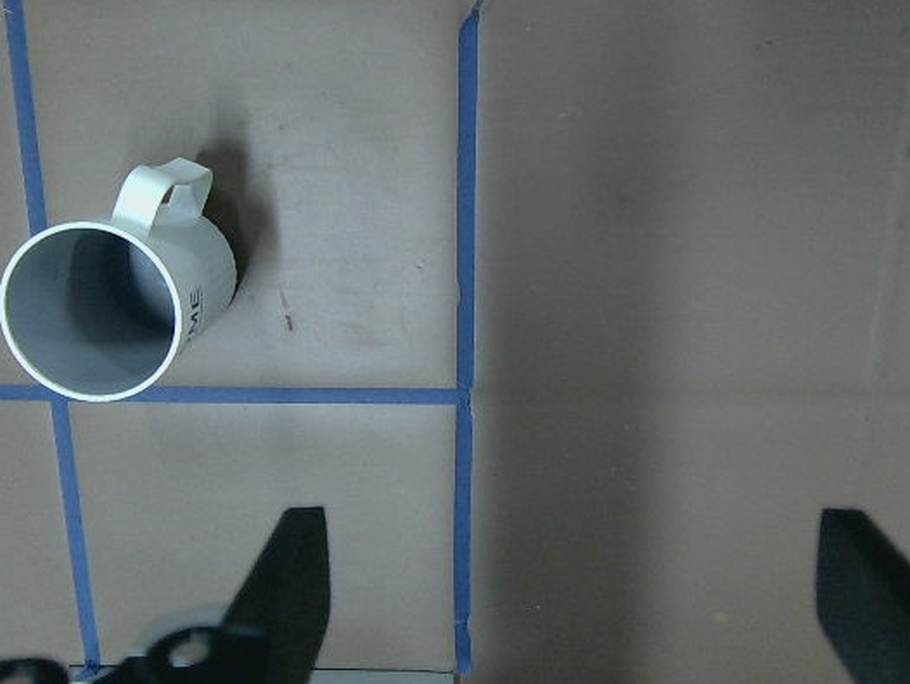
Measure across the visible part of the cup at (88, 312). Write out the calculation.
Physical size ~ 11.4 cm
Endpoints: (19, 359), (214, 228)
Size in pixels = sqrt((214 - 19)**2 + (359 - 228)**2) = 235 px
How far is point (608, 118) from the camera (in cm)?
43.9
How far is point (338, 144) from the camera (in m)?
0.442
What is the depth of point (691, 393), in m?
0.479
